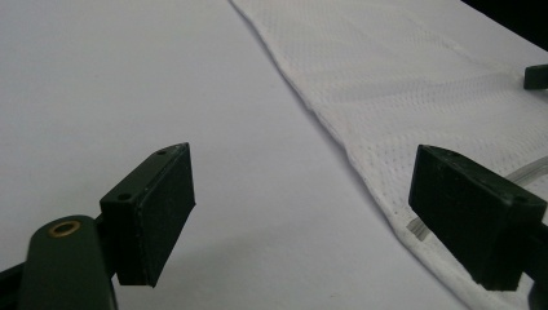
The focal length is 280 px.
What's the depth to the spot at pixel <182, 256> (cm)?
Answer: 14.3 centimetres
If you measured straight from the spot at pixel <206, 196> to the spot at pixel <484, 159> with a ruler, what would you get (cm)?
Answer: 23.9 centimetres
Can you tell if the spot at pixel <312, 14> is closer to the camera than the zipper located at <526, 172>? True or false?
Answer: False
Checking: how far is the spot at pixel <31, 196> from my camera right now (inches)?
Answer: 5.7 inches
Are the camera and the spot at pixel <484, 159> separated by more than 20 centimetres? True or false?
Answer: True
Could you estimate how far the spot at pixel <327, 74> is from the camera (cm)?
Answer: 27.7 centimetres
